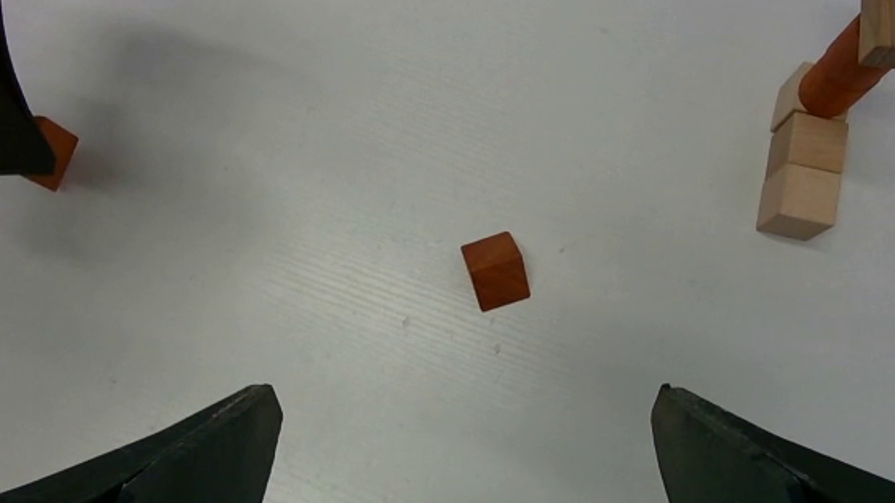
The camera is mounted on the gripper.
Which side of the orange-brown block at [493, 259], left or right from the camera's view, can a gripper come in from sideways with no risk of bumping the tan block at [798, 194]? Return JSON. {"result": "left"}
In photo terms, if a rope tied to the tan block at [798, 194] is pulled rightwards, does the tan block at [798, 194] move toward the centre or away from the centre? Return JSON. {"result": "away from the centre"}
